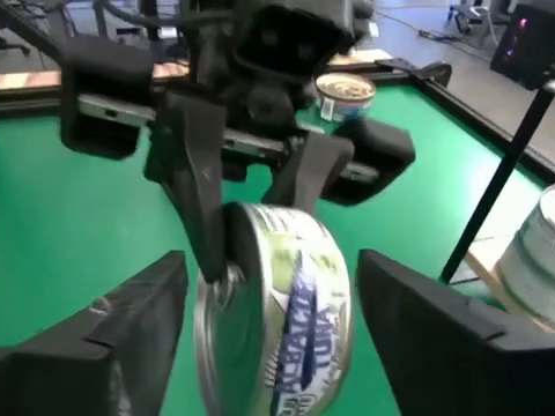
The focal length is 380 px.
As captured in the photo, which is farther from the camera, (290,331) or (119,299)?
(290,331)

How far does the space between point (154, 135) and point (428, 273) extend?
0.278 metres

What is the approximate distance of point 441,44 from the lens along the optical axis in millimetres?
3024

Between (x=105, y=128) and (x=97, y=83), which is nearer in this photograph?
(x=97, y=83)

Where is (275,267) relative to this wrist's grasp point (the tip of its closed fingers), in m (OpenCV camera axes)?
(-0.001, 0.001, 0.008)

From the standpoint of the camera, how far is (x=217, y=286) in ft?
0.482

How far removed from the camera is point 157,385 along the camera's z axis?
75mm

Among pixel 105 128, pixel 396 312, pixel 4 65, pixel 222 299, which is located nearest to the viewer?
pixel 396 312

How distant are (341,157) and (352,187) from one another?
0.061 m

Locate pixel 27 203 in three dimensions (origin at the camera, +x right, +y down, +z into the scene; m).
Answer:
(-0.265, -0.004, 0.376)

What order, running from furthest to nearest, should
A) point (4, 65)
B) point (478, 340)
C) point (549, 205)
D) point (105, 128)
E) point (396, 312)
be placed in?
point (4, 65), point (549, 205), point (105, 128), point (396, 312), point (478, 340)

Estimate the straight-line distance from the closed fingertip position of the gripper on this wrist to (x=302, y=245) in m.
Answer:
0.018

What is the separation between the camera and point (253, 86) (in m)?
0.194

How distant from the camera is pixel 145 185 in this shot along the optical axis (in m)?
0.412

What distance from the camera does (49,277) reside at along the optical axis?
0.309 meters

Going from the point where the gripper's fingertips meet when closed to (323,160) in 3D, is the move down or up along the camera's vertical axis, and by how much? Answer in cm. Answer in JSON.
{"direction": "up", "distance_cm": 4.1}

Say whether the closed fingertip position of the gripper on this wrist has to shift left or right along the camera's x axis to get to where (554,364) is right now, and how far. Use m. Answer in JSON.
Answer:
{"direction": "right", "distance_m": 0.035}

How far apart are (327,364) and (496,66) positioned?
3.124 m

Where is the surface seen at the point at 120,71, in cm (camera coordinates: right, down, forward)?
(-6.8, -6.0, 15.8)

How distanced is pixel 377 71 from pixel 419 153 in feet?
0.823

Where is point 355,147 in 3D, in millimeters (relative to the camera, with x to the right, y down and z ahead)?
(43, -34, 217)

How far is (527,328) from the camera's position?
68mm

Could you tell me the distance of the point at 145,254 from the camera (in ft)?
1.112

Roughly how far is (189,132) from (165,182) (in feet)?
0.131

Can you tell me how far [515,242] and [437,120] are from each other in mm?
338

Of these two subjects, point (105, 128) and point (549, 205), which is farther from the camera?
point (549, 205)

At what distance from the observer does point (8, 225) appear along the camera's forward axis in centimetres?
35.0
